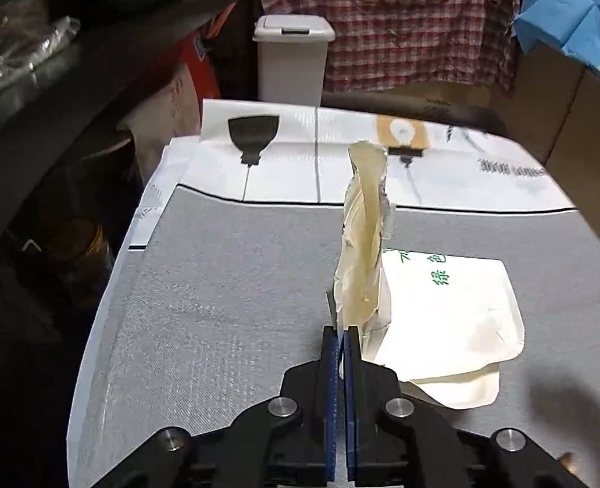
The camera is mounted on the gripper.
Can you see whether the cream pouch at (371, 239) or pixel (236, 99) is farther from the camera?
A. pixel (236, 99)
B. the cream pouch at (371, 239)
A. pixel (236, 99)
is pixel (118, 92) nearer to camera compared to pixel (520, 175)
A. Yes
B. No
A. Yes
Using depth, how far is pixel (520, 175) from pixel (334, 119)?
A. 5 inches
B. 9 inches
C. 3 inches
B. 9 inches
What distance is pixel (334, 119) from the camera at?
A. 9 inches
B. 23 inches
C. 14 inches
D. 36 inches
C. 14 inches
